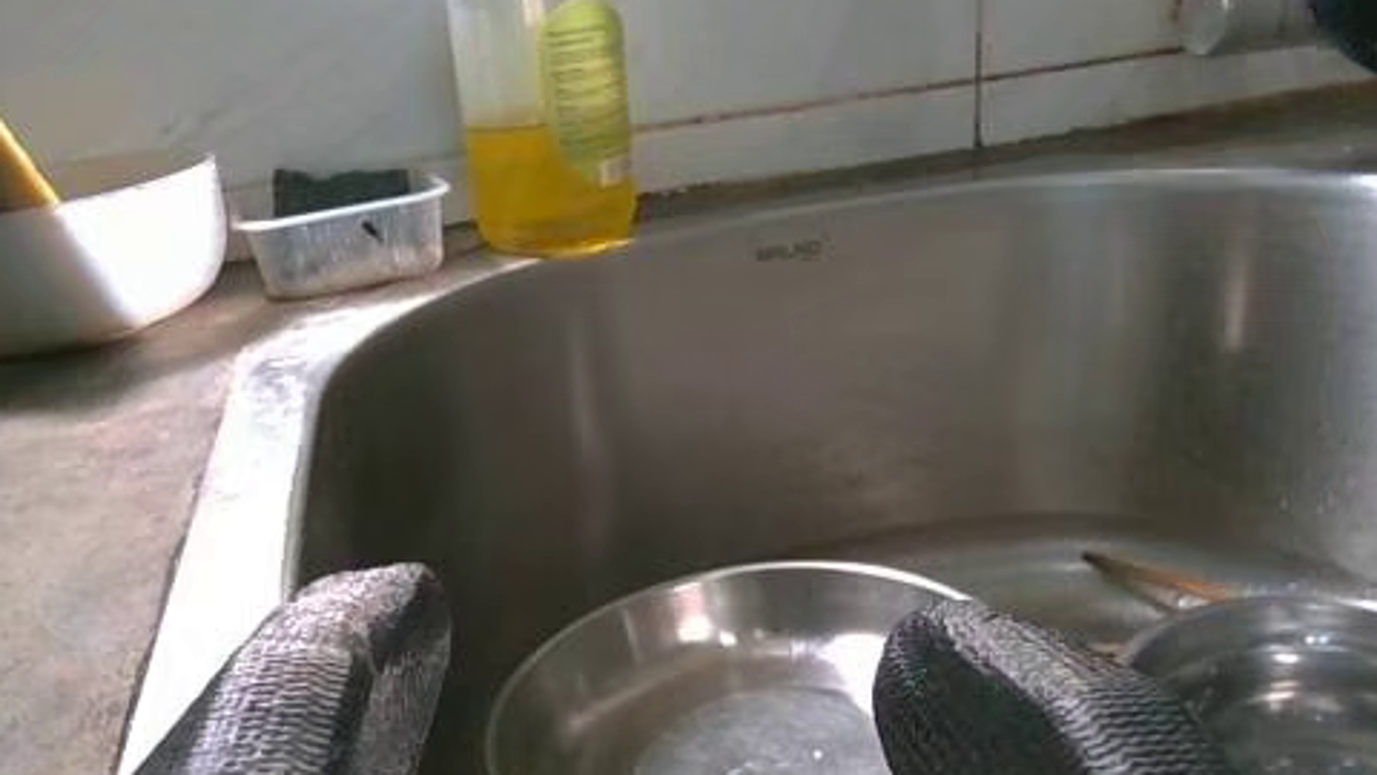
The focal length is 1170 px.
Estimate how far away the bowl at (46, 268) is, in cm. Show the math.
True span: about 5.1 cm
Endpoints: (34, 211), (65, 349)
Span in the image = sqrt((65 - 34)^2 + (349 - 211)^2) = 141 px
Depth = focal length * true span / span in the image = 1170 * 5.1 / 141 = 42.3 cm
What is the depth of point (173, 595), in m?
0.243
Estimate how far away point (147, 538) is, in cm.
27.4
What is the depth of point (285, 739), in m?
0.069
